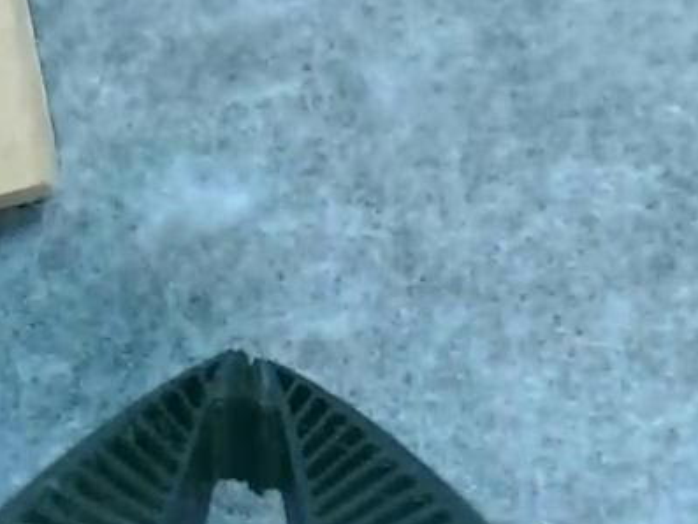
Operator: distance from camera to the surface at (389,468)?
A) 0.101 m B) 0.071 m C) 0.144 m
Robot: A) 0.101 m
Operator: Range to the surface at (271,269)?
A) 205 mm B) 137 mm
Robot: B) 137 mm
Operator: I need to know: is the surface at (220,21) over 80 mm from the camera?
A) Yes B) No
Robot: A) Yes
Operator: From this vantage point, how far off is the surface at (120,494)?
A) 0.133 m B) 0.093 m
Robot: B) 0.093 m
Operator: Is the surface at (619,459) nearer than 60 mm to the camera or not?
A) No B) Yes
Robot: A) No
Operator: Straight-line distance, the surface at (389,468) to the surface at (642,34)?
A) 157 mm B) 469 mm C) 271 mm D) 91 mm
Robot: D) 91 mm
